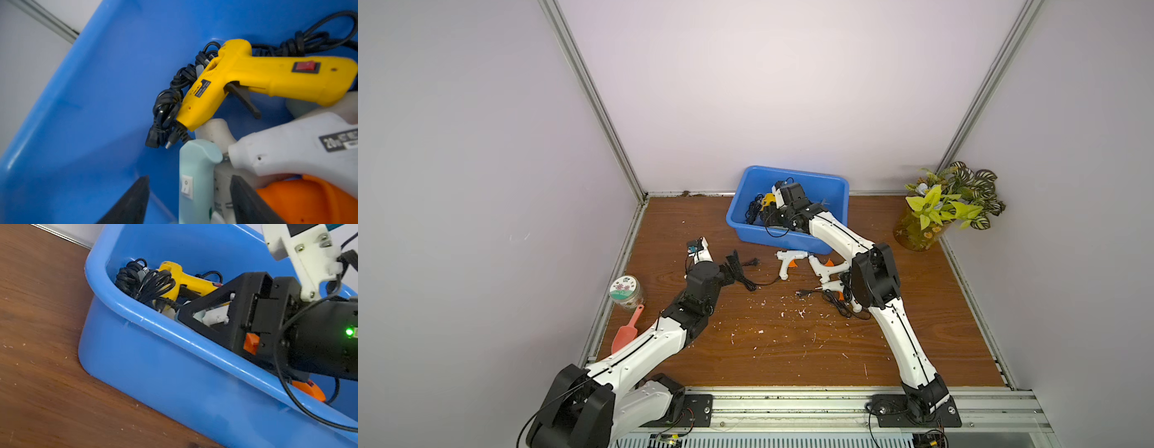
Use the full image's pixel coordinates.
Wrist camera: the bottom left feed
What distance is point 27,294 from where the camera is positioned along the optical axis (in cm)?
33.3

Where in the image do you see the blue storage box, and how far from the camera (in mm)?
(196, 387), 293 mm

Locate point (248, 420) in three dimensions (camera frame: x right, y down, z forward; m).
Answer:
(0.059, 0.074, 0.319)

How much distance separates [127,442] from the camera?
11.90 inches

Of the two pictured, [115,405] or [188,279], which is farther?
[188,279]

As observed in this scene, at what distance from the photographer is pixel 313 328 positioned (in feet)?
0.871

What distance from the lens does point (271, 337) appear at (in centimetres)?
26.6

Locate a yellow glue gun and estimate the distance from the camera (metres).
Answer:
(186, 278), 0.433 metres

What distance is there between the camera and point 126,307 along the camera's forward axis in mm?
221

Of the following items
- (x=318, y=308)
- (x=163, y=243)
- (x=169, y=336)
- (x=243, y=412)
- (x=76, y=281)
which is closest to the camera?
(x=169, y=336)

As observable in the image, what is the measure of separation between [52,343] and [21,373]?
0.170ft

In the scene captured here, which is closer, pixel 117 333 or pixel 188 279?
pixel 117 333

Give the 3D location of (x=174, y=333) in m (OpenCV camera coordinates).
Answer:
(-0.006, -0.001, 0.238)

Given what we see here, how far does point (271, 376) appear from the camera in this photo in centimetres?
27.3

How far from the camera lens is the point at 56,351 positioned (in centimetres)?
31.1

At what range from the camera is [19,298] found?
0.322 metres

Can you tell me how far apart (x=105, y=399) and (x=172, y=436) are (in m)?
0.082

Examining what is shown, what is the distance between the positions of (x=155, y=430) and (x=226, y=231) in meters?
0.295

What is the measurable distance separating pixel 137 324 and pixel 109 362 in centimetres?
6.7
